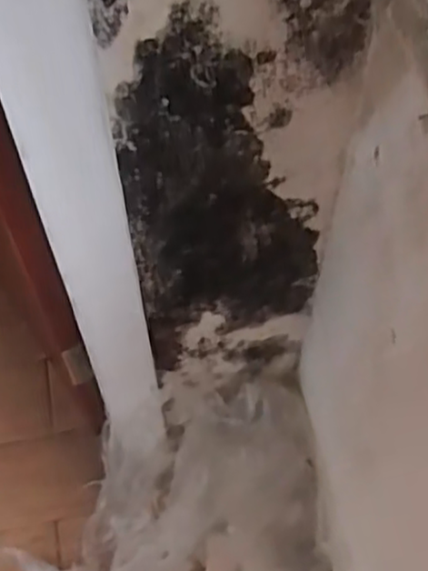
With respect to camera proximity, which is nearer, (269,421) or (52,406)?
(269,421)

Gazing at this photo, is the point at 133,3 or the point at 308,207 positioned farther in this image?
the point at 308,207

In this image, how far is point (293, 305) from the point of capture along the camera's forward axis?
91.4 cm

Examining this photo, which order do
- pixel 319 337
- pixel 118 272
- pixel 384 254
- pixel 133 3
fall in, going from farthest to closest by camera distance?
pixel 319 337 > pixel 118 272 > pixel 384 254 > pixel 133 3

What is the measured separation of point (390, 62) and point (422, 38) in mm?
122

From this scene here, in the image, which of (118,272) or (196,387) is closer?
(118,272)

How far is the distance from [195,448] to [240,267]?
38.7 centimetres

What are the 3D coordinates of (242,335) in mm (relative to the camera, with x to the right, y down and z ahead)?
(38, 68, 951)

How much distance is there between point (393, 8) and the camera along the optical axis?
476 mm

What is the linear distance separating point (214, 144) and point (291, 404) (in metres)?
0.522

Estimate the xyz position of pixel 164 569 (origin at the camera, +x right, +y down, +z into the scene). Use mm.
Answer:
(-71, 401, 986)

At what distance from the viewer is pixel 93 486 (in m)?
1.158

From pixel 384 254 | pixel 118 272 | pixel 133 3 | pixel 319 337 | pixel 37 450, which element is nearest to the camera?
pixel 133 3

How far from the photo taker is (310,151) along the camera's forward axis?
0.674m

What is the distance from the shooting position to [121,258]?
2.396 feet

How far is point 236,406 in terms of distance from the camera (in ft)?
3.485

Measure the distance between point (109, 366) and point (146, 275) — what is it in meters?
0.173

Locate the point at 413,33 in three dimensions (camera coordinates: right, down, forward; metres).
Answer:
(0.132, -0.166, 0.474)

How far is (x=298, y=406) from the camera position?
104.7 cm

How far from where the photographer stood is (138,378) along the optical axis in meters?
0.948

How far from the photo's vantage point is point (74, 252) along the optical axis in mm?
707

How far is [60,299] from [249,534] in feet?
1.349

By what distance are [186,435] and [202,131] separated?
0.586m
